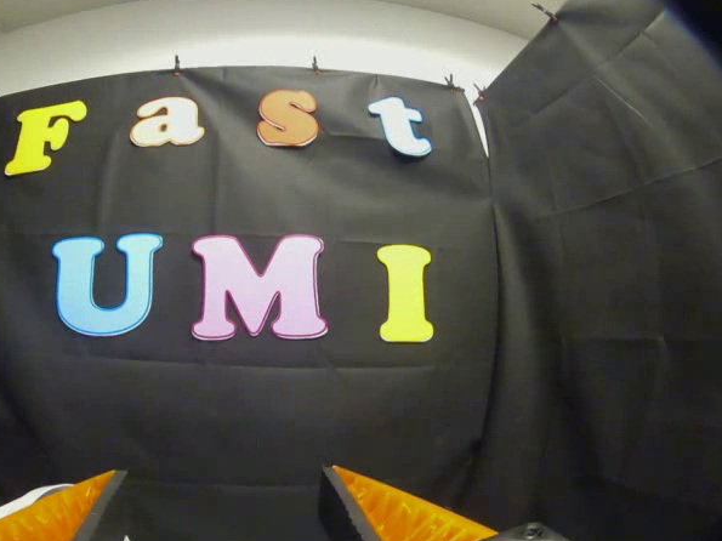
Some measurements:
Give the depth of the surface at (x=83, y=47) relative to the camera.
a: 2421 millimetres
b: 1331 millimetres

b: 1331 millimetres

Give the depth of the black cloth wall at (x=228, y=414) relative to the camera.
a: 898 millimetres
b: 108 millimetres
c: 443 millimetres
d: 219 millimetres

a: 898 millimetres

Give the depth of the surface at (x=3, y=228) relative to the camera.
a: 1302 millimetres
b: 922 millimetres

b: 922 millimetres

Give the depth of the surface at (x=388, y=451) relative to the camera.
a: 451 millimetres
b: 984 millimetres

b: 984 millimetres

Give the depth of the surface at (x=176, y=268) relative to the camera.
a: 1016 millimetres
b: 1880 millimetres

a: 1016 millimetres

Give the depth of the surface at (x=20, y=260) relative to the camera.
a: 164 millimetres
b: 509 millimetres
c: 289 millimetres
d: 898 millimetres

d: 898 millimetres

So how far away from us is the surface at (x=180, y=97) in this picture?
a: 715 millimetres
b: 1290 millimetres

b: 1290 millimetres

